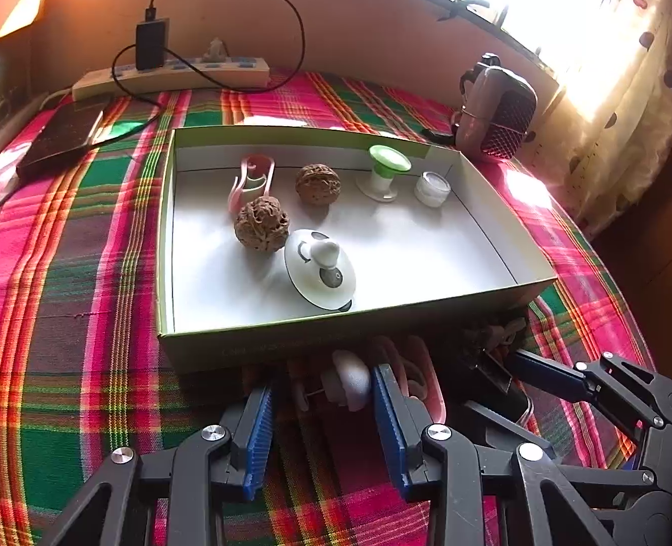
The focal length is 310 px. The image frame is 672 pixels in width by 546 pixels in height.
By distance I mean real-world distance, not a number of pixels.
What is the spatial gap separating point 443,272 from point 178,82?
356mm

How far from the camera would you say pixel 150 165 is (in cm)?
18.9

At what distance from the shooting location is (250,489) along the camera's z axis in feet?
0.200

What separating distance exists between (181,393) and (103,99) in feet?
1.109

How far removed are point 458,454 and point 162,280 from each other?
0.380ft

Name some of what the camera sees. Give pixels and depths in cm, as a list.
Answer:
- pink clip (420,375): 13.0 cm
- small white knob (349,380): 11.3 cm

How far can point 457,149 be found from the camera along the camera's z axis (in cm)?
35.9

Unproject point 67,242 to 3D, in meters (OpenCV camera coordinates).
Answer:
(-0.159, -0.022, 0.134)

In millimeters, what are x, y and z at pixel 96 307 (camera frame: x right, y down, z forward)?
(-117, 15, 119)

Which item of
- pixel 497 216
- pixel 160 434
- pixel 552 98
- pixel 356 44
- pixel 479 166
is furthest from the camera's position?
pixel 552 98

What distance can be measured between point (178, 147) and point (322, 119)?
178 millimetres

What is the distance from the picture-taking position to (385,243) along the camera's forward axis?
0.651ft

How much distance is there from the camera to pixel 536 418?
0.149 meters

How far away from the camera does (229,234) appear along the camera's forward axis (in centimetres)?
16.6

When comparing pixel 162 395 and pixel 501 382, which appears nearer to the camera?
pixel 162 395

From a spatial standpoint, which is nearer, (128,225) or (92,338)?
(92,338)

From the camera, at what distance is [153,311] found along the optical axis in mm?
127

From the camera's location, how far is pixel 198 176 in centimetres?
19.0
